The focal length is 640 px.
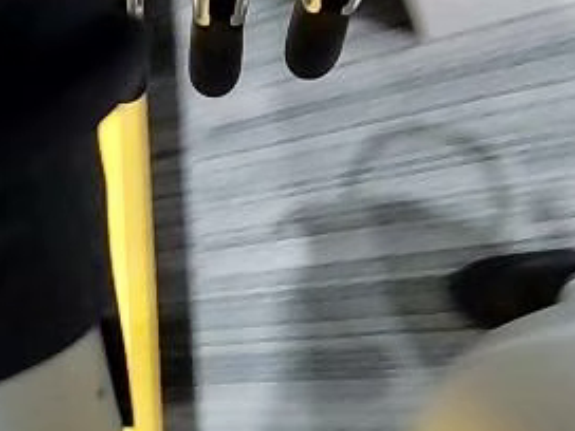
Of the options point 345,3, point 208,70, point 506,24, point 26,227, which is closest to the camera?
point 26,227

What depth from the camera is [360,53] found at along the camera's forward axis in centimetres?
58.4

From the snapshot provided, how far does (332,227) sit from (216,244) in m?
0.116

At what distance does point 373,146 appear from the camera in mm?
574

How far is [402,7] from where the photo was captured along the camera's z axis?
573mm

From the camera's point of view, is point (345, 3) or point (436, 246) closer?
point (345, 3)

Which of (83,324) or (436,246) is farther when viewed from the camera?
(436,246)

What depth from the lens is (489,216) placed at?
54.2 cm

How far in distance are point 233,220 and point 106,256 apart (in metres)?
0.548

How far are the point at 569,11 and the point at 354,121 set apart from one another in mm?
182

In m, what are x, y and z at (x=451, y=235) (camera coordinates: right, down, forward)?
(0.130, 0.016, 0.551)

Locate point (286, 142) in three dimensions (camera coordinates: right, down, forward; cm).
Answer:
(-0.3, -6.8, 60.0)

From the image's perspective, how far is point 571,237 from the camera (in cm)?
52.2

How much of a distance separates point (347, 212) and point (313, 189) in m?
0.037

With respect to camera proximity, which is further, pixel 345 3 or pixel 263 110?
pixel 263 110

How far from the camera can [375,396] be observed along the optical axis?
56.5cm

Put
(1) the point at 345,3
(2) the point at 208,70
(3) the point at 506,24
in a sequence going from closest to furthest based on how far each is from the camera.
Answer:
(1) the point at 345,3, (2) the point at 208,70, (3) the point at 506,24

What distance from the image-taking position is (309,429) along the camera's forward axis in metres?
0.581

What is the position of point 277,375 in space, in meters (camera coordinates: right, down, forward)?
(-0.011, 0.147, 0.593)

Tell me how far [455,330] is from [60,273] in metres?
0.521

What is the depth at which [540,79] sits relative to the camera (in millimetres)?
537

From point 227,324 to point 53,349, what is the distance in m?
0.560

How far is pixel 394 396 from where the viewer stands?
1.836 ft
